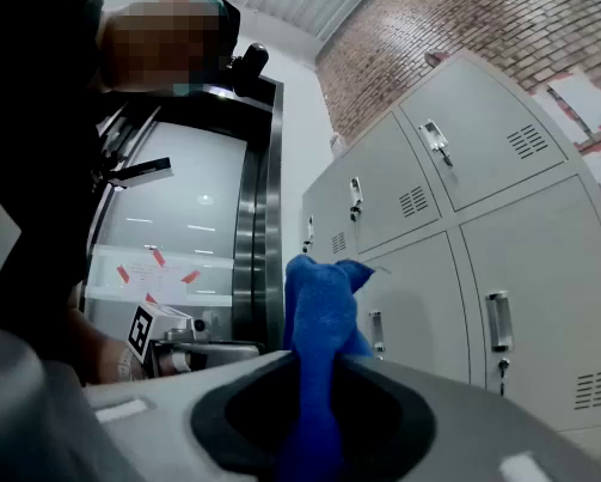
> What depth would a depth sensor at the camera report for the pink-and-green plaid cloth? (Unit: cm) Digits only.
not in this picture
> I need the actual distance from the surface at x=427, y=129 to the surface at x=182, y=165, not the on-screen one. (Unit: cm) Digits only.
122.4
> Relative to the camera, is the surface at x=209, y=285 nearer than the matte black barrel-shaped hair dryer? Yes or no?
not found
